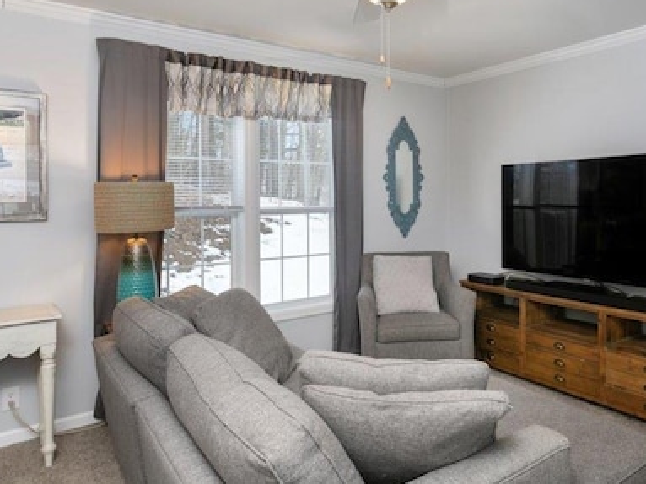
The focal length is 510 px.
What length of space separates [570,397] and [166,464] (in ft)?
8.91

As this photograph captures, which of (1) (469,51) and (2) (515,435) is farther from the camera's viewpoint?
(1) (469,51)

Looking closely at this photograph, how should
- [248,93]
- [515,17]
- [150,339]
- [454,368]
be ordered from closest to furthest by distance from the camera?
1. [454,368]
2. [150,339]
3. [515,17]
4. [248,93]

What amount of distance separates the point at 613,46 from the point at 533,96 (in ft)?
2.32

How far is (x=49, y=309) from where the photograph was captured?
2.90 meters

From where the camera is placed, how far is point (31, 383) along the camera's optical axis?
3.12 m

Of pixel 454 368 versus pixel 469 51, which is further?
pixel 469 51

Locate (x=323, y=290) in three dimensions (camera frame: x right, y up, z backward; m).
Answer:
(0.02, -0.38, -4.09)

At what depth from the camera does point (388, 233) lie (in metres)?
4.30

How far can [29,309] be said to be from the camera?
294 cm

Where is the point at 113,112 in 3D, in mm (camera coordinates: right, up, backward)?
(-1197, 768, -3107)

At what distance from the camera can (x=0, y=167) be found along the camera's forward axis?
294cm

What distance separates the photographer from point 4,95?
9.55 feet

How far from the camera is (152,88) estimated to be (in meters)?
3.20

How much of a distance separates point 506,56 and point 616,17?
97 cm

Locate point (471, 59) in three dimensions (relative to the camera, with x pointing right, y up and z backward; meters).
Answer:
(1.18, 1.45, -3.82)

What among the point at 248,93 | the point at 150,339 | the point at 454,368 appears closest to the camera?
the point at 454,368

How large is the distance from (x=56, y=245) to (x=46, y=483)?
121cm

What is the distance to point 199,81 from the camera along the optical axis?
3357mm

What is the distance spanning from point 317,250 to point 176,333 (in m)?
2.19

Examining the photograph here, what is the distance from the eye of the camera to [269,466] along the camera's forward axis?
1066 mm

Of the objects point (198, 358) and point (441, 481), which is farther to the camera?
point (198, 358)

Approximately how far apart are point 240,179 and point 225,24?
1.03 metres
